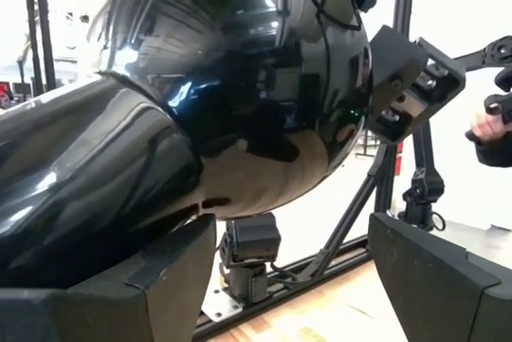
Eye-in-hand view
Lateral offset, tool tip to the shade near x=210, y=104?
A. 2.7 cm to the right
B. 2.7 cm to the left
B.
